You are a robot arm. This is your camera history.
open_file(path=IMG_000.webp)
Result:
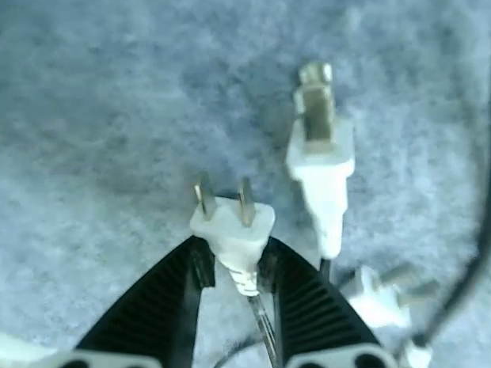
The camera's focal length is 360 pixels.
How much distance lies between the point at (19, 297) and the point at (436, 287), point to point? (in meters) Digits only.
0.199
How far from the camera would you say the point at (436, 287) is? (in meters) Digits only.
0.128
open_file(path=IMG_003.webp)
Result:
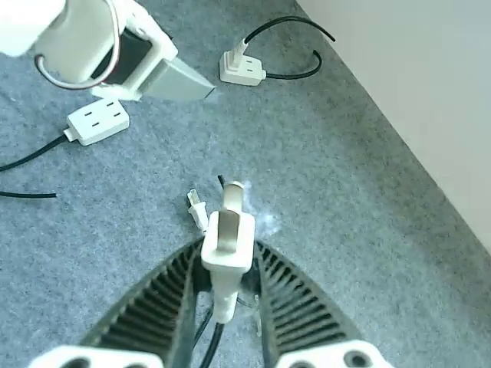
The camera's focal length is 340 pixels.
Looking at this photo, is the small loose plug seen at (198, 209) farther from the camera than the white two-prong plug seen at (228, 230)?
Yes.
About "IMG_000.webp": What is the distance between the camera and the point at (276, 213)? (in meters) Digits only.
0.118
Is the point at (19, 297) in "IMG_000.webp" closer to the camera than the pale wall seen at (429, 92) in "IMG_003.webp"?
Yes.
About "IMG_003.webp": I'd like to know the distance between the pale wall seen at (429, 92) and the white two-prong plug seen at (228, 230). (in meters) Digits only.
0.434
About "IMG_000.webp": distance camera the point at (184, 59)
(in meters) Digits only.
0.095
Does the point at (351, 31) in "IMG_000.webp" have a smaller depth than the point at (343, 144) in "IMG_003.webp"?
Yes.
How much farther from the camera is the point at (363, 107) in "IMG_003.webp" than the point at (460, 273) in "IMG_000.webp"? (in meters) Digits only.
0.372
